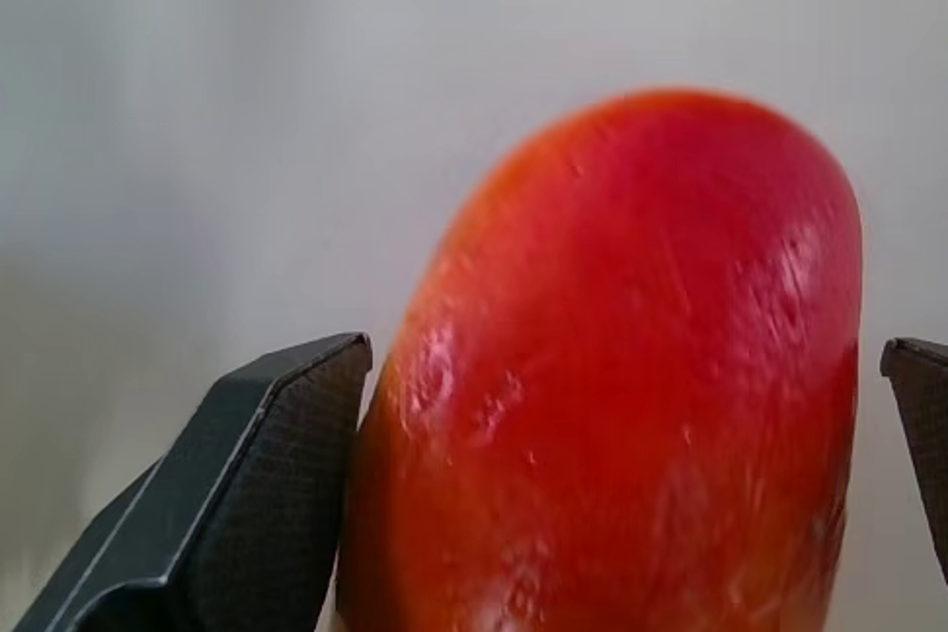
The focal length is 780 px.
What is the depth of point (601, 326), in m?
0.073
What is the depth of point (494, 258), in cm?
7.8
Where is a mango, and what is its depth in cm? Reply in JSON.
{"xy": [621, 459], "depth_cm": 6.8}
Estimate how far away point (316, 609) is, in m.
0.075
